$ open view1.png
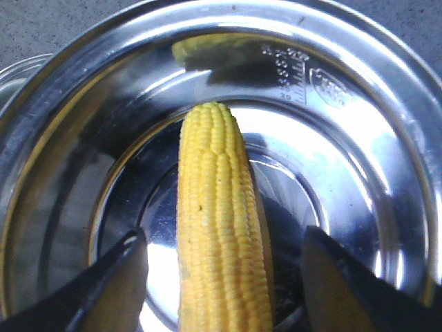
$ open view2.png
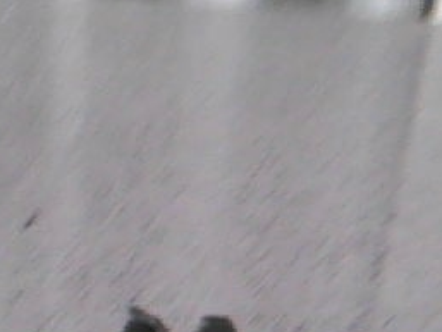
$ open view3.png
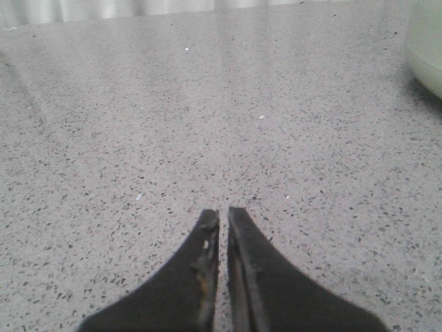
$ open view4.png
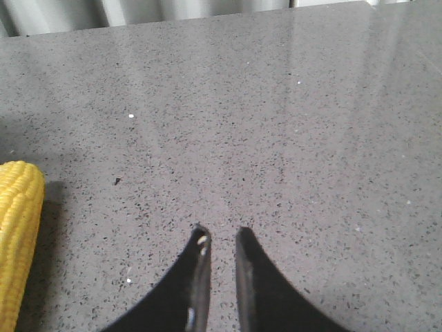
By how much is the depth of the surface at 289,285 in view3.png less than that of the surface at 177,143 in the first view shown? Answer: 6.6 inches
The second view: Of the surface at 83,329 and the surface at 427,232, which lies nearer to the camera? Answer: the surface at 83,329
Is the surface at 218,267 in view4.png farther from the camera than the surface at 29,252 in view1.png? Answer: yes
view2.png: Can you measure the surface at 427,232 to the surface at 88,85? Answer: 9.1 inches
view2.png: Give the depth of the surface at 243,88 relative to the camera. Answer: 20.7 inches
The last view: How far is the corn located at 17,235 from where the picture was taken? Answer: 8.6 inches
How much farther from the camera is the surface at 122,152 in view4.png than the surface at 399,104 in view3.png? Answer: 2.1 inches
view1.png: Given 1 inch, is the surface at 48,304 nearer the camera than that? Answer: no
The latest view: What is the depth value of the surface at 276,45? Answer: 18.4 inches
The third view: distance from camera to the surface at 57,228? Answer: 7.4 inches
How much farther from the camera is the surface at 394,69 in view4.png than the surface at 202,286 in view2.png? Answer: 3.0 inches
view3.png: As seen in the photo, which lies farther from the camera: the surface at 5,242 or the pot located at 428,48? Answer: the pot located at 428,48
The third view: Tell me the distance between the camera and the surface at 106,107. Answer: 12.3 inches
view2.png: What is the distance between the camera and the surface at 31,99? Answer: 19.0 inches
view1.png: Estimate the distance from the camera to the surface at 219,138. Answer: 7.6 inches
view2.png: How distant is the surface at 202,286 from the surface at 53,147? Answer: 5.6 inches
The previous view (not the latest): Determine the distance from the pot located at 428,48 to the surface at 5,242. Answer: 11.2 inches
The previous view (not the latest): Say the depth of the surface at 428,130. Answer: 9.3 inches
